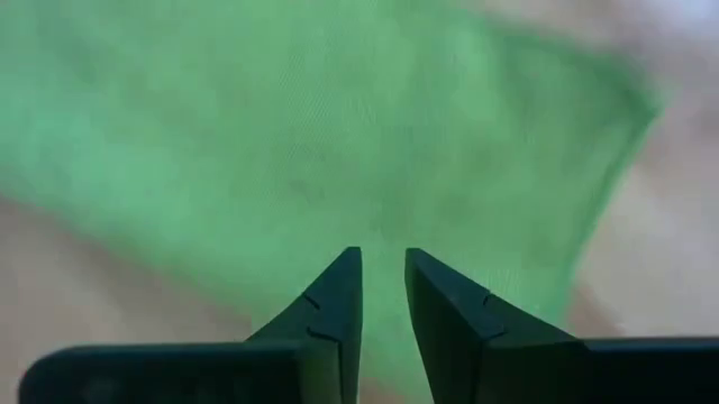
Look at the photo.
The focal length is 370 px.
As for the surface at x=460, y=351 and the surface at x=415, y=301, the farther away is the surface at x=415, y=301.
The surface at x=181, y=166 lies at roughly 157 mm from the camera.
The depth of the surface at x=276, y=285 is 152 mm.
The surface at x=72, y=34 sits 164 mm from the camera.
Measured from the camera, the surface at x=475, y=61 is 157 mm away.
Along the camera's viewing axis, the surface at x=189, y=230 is 155 mm out.
